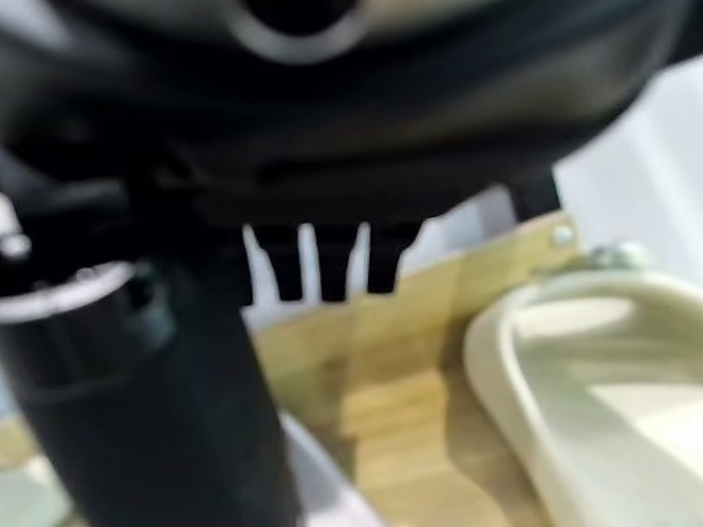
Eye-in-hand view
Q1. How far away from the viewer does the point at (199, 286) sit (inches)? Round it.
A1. around 3 in

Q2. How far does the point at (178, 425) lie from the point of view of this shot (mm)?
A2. around 63 mm

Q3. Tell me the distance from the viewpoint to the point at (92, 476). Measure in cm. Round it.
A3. around 6 cm

